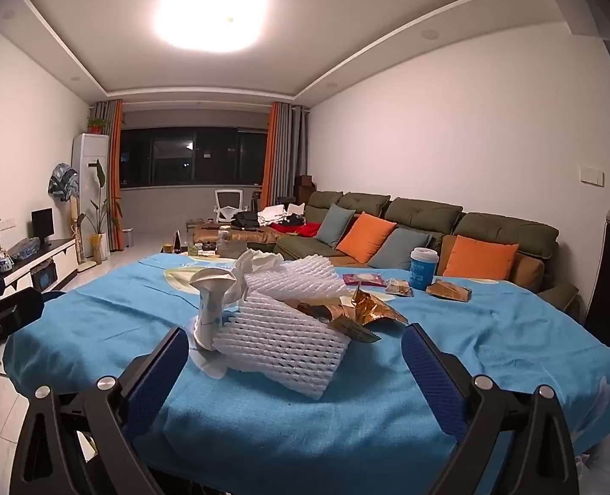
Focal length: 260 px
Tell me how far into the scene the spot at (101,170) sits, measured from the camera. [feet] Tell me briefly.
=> The camera is 8.7 feet from the spot at (101,170).
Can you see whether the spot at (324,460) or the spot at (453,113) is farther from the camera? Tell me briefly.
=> The more distant is the spot at (453,113).
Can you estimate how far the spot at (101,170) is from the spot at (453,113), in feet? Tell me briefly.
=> The distance is about 13.3 feet.
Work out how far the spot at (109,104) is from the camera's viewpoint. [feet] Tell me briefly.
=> I'd say 8.9 feet.
